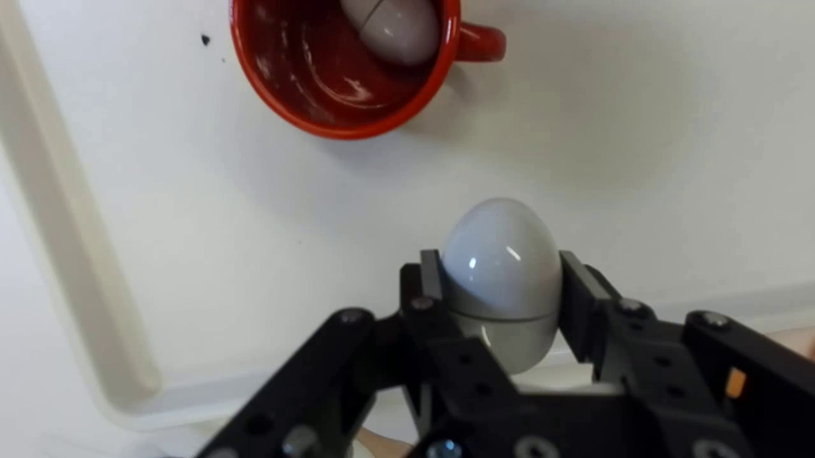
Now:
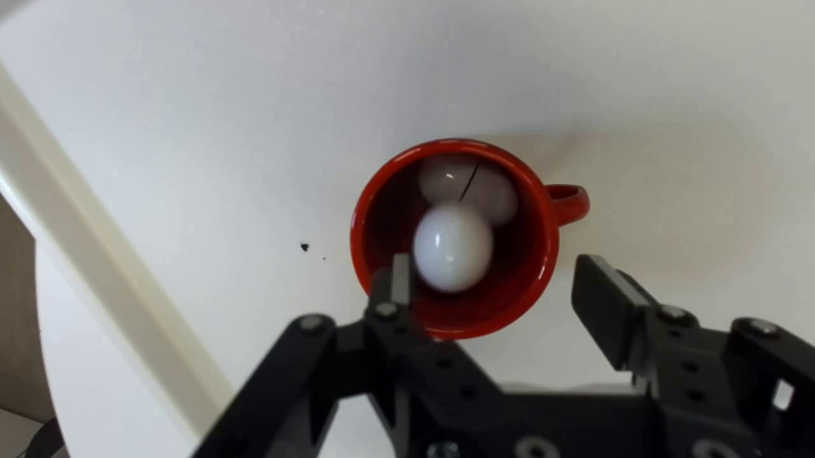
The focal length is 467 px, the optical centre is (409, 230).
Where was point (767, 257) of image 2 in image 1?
[669, 194]
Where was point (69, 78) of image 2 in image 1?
out of view
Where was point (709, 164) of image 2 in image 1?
[643, 77]
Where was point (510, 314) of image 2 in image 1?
[388, 126]
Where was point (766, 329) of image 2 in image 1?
on the gripper
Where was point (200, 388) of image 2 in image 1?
[54, 178]
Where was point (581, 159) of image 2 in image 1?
[521, 32]
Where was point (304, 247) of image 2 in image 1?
[205, 40]
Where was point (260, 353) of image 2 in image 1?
[130, 155]
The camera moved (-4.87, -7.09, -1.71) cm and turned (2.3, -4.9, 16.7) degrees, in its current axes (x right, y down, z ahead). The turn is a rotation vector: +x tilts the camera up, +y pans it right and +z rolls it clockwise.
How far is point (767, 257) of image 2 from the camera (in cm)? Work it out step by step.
Match in image 1: (669, 194)
Lens distortion: small
Without the rotation = (669, 194) rotated by (-2.3, 4.9, -16.7) degrees = (702, 129)
Parallax in y = 129 − 257 = -128 px
Pixels from centre = 129 − 230 = -101 px
Depth = (focal length × move down − pixels from centre × move ahead) / parallax = (467 × (-7.09) − (-101) × (-1.71)) / (-128) = (-3311.03 − 172.71) / (-128) = -3483.74 / (-128) = 27.2 cm
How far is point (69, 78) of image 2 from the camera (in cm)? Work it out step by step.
Match in image 1: out of view, so can't triangulate
Estimated depth ≈ 28.0 cm
